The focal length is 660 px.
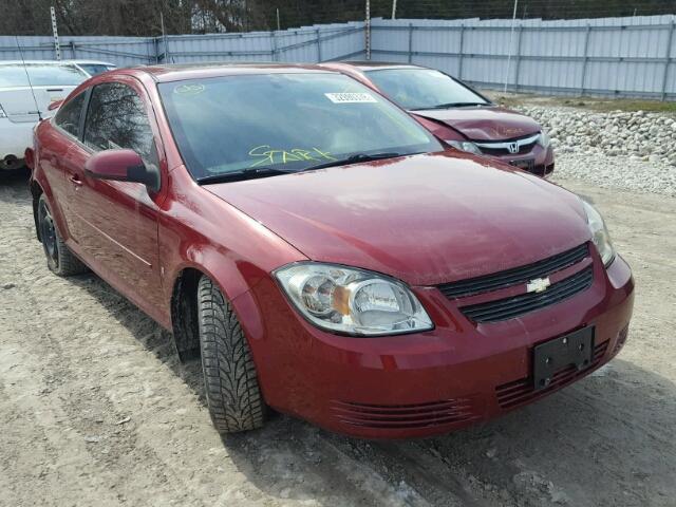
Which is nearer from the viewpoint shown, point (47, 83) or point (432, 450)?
point (432, 450)

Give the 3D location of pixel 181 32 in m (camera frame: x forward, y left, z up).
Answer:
(25.91, 6.14, 8.66)

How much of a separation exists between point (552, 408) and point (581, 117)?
11021 mm

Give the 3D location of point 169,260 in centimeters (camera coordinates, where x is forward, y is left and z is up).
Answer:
(301, 77, -3)

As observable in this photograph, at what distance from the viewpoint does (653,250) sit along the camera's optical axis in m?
5.38

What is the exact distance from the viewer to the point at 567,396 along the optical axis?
3174 mm

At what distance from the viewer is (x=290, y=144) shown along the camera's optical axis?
335 centimetres

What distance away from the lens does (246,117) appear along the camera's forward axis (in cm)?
340

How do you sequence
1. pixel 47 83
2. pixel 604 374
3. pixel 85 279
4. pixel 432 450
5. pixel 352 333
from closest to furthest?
1. pixel 352 333
2. pixel 432 450
3. pixel 604 374
4. pixel 85 279
5. pixel 47 83

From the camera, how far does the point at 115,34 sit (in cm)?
2514

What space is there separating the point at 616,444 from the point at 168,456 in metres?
1.89

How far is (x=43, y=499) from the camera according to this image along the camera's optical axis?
2.54 metres

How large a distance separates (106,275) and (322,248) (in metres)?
2.04

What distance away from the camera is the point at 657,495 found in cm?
248

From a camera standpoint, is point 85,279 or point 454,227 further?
point 85,279

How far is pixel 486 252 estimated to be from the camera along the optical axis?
2436 mm

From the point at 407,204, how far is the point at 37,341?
2.48m

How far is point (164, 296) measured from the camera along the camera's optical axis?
3.14m

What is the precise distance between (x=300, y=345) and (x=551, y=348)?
915mm

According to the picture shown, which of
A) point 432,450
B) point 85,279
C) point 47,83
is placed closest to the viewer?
point 432,450

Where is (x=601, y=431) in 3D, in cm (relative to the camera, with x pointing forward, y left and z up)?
(289, -115, -78)

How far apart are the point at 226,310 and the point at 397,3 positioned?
2998 centimetres
